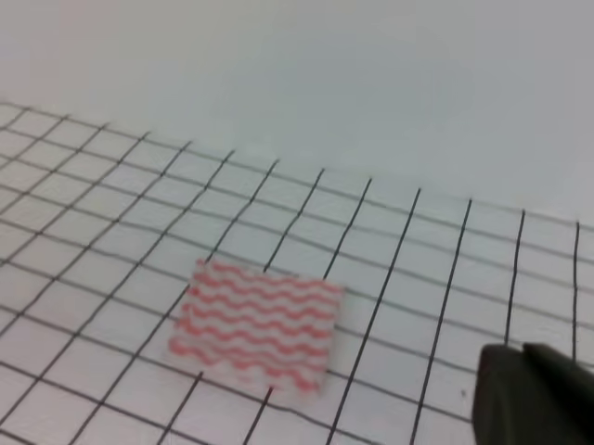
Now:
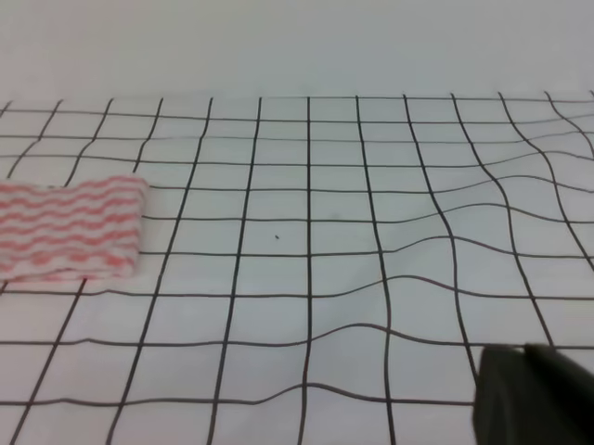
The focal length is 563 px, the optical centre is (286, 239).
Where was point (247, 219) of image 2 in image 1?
[435, 358]
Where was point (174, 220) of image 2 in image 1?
[362, 338]
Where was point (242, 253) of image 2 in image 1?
[424, 404]
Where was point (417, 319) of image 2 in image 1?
out of view
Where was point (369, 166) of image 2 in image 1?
[577, 323]
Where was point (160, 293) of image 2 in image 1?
[337, 428]
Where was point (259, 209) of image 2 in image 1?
[448, 350]
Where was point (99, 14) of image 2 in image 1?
[335, 95]
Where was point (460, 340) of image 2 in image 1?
out of view
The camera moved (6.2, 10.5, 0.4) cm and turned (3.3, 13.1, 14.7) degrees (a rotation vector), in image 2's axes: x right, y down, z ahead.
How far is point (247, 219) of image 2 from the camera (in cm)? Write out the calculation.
Same point in image 1: (435, 358)
Lens distortion: small
Corrected for the turn = (435, 358) rotated by (-3.3, -13.1, -14.7) degrees = (334, 362)
Shift in y = 362 - 219 = 143 px
Pixels from centre = 362 - 239 = 123 px
Depth = (focal length * move down - pixels from centre * move ahead) / shift = (563 * 10.5 - 123 * 0.4) / 143 = (5911.5 - 49.2) / 143 = 5862.3 / 143 = 41.0 cm
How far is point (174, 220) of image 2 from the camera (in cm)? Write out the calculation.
Same point in image 1: (362, 338)
Lens distortion: small
Corrected for the turn = (362, 338) rotated by (-3.3, -13.1, -14.7) degrees = (261, 364)
Shift in y = 364 - 220 = 144 px
Pixels from centre = 364 - 239 = 125 px
Depth = (focal length * move down - pixels from centre * move ahead) / shift = (563 * 10.5 - 125 * 0.4) / 144 = (5911.5 - 50) / 144 = 5861.5 / 144 = 40.7 cm
